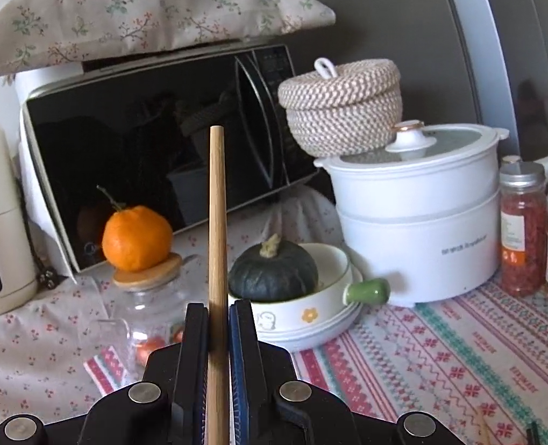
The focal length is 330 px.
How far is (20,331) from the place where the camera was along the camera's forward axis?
47.1cm

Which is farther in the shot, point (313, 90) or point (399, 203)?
point (313, 90)

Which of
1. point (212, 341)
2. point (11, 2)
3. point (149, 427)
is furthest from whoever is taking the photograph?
point (11, 2)

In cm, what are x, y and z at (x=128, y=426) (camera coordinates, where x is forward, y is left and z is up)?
(6.6, 2.7, -4.1)

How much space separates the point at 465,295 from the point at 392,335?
0.116 meters

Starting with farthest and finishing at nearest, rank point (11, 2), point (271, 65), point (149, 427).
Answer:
point (271, 65), point (11, 2), point (149, 427)

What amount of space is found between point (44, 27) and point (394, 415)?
1.897 ft

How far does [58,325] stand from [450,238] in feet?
1.765

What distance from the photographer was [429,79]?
67.4cm

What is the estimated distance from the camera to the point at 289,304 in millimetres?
404

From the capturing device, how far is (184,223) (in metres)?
0.586

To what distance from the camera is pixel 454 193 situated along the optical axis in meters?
0.398

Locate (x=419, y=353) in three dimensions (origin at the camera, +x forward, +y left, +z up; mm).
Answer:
(383, -156, -137)

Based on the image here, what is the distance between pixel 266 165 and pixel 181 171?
0.526 ft

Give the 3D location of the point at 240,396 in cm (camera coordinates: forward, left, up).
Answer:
(8.2, 0.7, -3.9)

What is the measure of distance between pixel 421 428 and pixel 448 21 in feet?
2.335

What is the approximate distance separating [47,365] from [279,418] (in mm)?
559

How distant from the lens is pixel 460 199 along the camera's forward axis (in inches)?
15.78

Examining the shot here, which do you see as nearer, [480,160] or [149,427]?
[149,427]

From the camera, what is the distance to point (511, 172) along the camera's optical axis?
15.29 inches

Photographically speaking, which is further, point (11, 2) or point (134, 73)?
point (134, 73)

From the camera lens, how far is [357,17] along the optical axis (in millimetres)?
731

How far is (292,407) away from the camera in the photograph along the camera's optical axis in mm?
76
